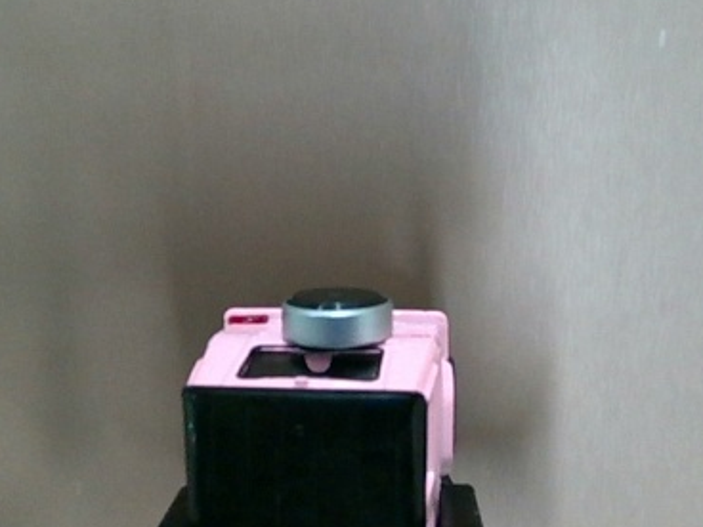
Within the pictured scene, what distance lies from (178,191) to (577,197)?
0.087m

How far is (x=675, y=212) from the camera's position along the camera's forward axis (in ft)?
0.514

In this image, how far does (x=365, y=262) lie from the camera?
0.538ft

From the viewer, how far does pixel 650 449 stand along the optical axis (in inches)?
6.51

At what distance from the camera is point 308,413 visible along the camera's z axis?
0.392 feet

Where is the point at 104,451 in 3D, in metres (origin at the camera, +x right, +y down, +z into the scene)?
(-0.058, 0.044, 0.177)

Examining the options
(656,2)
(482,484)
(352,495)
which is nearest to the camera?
(352,495)

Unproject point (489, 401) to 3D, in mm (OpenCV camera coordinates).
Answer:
(31, 31, 167)

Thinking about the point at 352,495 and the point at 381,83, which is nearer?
the point at 352,495

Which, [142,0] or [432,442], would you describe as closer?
[432,442]

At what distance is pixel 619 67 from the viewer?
0.153 metres

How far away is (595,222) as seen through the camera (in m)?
0.158

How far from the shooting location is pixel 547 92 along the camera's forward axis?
0.155m

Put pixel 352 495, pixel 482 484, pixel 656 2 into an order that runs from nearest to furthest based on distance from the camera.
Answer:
pixel 352 495 < pixel 656 2 < pixel 482 484

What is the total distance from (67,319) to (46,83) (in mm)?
54

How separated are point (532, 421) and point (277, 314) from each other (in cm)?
6.3

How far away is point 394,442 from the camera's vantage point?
11.9cm

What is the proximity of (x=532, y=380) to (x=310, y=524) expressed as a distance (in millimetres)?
66

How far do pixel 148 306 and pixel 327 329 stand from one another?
59 millimetres

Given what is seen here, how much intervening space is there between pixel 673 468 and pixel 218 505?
10.3 centimetres

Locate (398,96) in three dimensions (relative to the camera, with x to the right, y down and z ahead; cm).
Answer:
(1.0, -3.6, 15.8)

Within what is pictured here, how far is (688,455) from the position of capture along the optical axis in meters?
0.165
